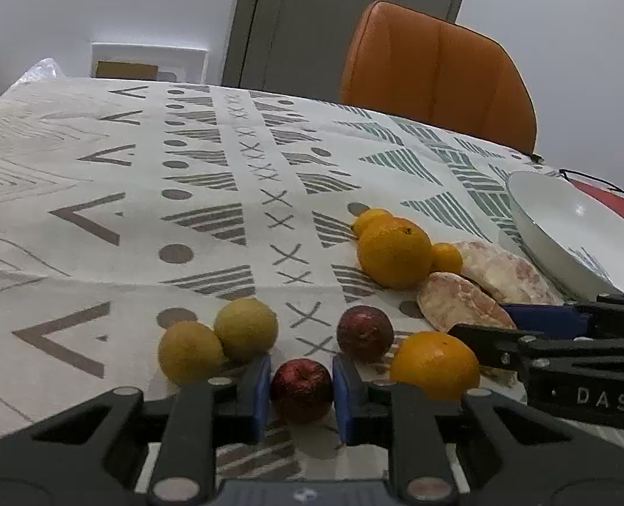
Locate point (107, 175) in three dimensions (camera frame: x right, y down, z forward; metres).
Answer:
(-0.134, -0.051, 0.259)

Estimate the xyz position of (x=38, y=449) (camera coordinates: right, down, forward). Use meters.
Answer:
(-0.048, 0.035, 0.060)

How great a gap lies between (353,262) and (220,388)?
16.6 centimetres

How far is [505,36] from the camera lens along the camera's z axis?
4.268 ft

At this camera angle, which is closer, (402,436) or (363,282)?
(402,436)

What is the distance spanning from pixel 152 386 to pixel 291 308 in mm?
82

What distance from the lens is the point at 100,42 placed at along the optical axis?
1372 millimetres

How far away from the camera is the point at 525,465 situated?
2.39 inches

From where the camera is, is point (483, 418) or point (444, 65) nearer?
point (483, 418)

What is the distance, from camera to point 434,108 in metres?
0.832

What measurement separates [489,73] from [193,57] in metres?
1.128

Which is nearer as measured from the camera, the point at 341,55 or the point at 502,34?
the point at 502,34

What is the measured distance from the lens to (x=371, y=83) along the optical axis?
0.692m

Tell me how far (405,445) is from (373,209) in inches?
9.59

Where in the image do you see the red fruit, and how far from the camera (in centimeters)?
[301,388], 12.9 centimeters

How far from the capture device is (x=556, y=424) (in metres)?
0.075

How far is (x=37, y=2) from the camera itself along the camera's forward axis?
1197 millimetres

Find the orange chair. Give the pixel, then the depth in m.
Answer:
[436,77], 0.807 m

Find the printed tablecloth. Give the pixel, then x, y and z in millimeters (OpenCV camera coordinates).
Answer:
[18,232], at (-159, -12, 195)

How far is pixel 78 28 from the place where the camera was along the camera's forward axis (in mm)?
1316
